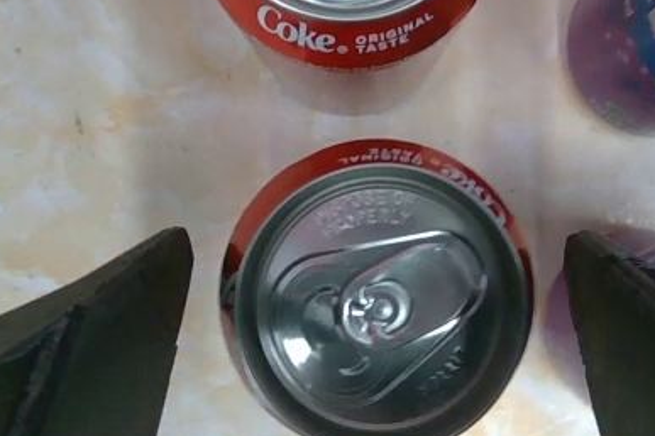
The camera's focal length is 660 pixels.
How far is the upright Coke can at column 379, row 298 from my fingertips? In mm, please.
Roughly 27 mm.
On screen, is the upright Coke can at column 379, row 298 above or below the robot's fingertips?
Below.
